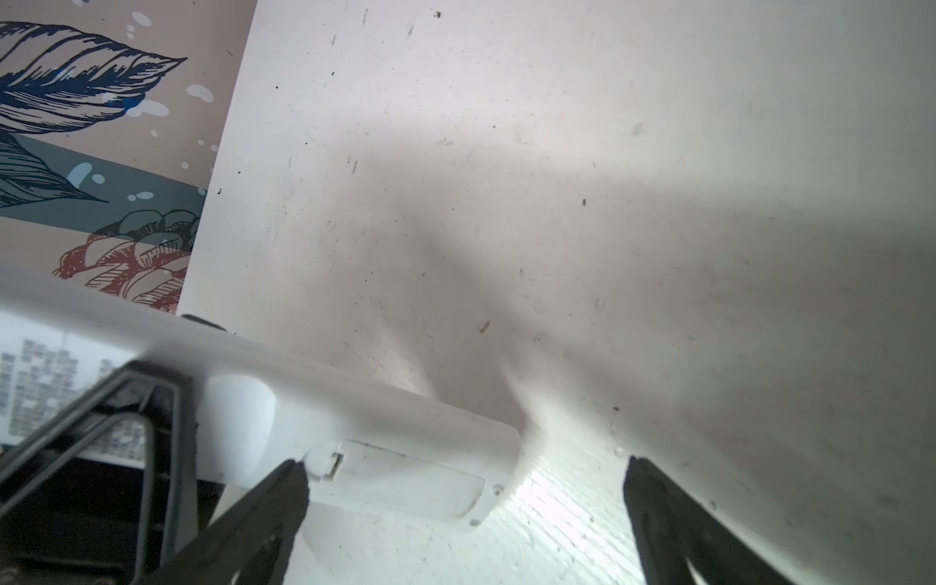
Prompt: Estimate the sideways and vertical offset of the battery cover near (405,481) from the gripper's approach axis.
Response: The sideways and vertical offset from the gripper's axis to the battery cover near (405,481) is 2.2 centimeters left and 2.9 centimeters down.

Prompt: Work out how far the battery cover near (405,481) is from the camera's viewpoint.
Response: The battery cover is at a depth of 12.3 centimeters.

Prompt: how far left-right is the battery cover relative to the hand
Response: The left/right gap between the gripper fingers and the battery cover measures 2.2 centimeters left.

